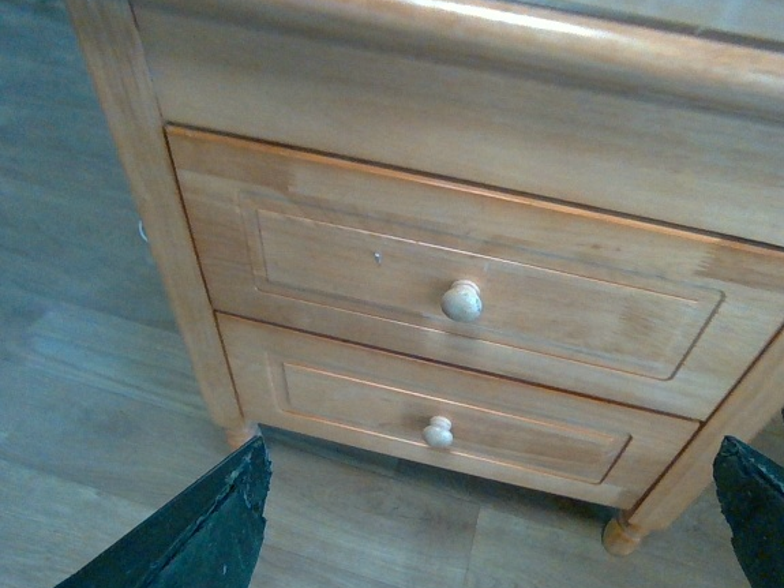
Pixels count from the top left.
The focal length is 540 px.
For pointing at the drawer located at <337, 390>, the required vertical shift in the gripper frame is down.
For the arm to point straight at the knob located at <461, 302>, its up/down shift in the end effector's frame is 3 in down.
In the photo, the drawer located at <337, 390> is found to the left of the gripper.
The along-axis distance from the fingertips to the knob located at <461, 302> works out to 9 in.
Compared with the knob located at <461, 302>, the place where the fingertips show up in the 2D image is lower.
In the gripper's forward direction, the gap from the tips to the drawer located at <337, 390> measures 11 in.
